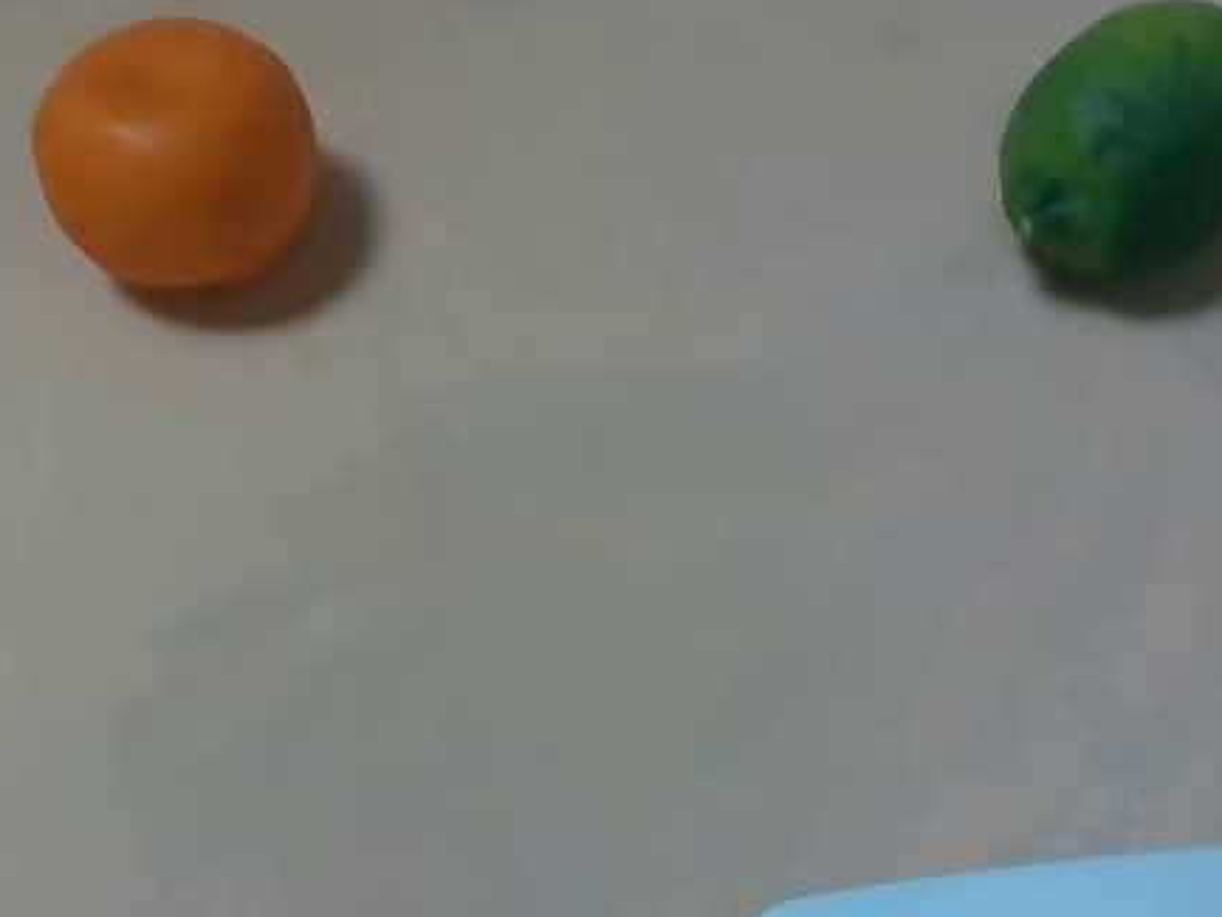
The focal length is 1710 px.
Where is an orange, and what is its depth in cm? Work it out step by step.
Pixel: (179, 145)
Endpoints: (35, 152), (317, 152)
Span in the image = 317 - 35 = 282 px
Actual span ≈ 6.5 cm
Distance = focal length · actual span / span in the image = 1710 · 6.5 / 282 = 39.4 cm
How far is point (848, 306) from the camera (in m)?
0.40
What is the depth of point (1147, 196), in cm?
36.1
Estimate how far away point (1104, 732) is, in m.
0.32
